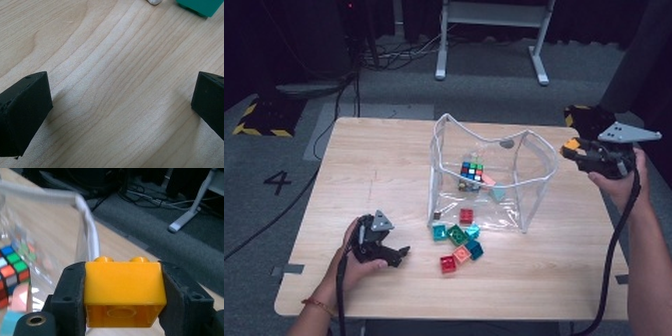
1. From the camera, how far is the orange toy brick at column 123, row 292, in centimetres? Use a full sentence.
The camera sees the orange toy brick at column 123, row 292 at a depth of 9.1 centimeters.
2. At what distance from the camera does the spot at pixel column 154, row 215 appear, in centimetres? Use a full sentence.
The estimated depth of the spot at pixel column 154, row 215 from the camera is 185.8 centimeters.
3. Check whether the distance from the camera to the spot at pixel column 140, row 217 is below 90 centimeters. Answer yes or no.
No.
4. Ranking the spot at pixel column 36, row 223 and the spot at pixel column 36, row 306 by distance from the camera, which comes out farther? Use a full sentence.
Out of the spot at pixel column 36, row 223 and the spot at pixel column 36, row 306, the one further from the camera is the spot at pixel column 36, row 223.
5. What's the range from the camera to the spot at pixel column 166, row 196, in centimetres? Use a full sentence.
The camera is separated from the spot at pixel column 166, row 196 by 211.8 centimeters.
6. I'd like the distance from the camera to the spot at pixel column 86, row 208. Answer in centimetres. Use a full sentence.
The z-distance from the camera to the spot at pixel column 86, row 208 is 17.6 centimeters.
